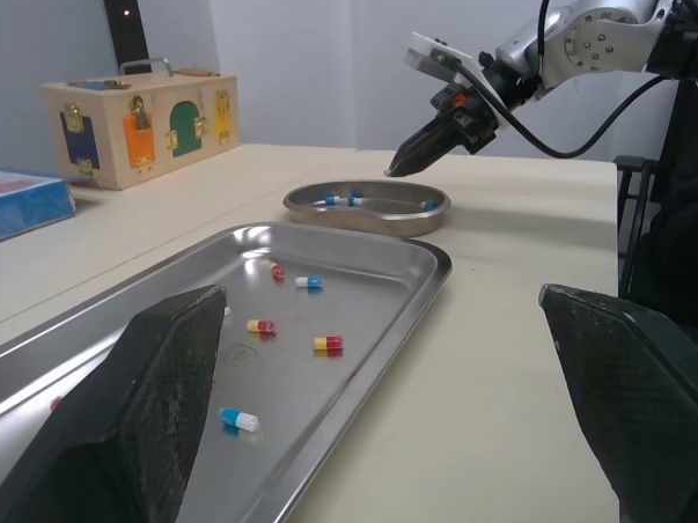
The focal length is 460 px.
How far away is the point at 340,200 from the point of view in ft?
1.745

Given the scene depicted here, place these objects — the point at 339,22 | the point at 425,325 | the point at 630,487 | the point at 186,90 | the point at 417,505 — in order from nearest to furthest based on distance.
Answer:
1. the point at 630,487
2. the point at 417,505
3. the point at 425,325
4. the point at 186,90
5. the point at 339,22

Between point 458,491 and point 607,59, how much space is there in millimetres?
352

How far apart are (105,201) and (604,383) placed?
63.6 cm

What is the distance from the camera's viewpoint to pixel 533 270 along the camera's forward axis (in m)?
0.356

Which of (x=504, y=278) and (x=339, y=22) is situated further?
(x=339, y=22)

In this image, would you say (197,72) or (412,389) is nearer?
(412,389)

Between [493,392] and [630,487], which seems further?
[493,392]

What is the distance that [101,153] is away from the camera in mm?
624

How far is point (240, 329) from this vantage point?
12.00 inches

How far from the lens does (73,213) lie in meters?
0.548

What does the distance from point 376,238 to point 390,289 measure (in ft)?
0.170

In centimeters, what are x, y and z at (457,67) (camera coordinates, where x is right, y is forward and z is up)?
(9.1, 37.9, 16.2)

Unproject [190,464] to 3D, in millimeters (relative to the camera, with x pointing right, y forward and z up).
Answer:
(-27, 79, -35)

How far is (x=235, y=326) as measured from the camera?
12.13 inches

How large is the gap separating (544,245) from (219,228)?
0.317 meters

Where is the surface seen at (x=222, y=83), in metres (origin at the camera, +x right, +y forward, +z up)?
(-0.219, 0.788, 0.309)

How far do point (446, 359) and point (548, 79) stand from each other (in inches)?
11.11

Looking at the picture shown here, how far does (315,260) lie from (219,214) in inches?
7.33

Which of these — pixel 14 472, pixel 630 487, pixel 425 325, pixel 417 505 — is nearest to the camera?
pixel 14 472

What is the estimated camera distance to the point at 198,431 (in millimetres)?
84

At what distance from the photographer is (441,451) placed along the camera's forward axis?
20.3cm

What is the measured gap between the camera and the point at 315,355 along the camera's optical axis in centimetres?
27.3
